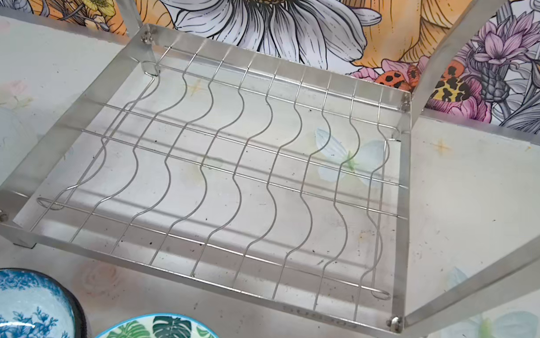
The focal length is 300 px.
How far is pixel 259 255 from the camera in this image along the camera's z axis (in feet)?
1.065

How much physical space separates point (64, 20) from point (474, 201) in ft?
2.346

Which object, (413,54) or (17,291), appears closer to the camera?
(17,291)

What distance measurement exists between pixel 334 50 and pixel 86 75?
365 mm

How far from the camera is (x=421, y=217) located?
13.70 inches

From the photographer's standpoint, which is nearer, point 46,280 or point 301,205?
point 46,280

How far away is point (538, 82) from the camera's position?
15.59 inches

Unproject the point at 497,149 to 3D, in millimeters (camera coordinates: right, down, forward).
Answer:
(349, -28, 412)

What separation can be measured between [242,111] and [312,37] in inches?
6.00

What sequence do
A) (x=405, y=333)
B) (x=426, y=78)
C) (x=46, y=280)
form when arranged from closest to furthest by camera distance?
(x=405, y=333), (x=46, y=280), (x=426, y=78)

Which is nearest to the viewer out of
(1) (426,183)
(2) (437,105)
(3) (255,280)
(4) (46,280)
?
(4) (46,280)

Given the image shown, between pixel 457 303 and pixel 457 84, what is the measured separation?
39.2cm

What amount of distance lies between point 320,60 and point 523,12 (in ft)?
0.899

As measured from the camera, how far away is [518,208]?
35.5 centimetres

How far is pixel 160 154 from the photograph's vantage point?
15.78 inches

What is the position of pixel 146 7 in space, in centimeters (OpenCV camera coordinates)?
(-18.6, -23.1, 51.1)

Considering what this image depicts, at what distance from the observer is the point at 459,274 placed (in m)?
0.307

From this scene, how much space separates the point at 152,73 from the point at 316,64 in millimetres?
250

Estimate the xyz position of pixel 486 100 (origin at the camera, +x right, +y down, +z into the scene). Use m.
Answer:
(0.352, -0.103, 0.442)

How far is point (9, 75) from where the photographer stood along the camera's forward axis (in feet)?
1.576

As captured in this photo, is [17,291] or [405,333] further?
[17,291]

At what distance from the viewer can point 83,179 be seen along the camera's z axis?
38.2cm

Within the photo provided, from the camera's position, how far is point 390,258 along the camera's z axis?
1.048 feet
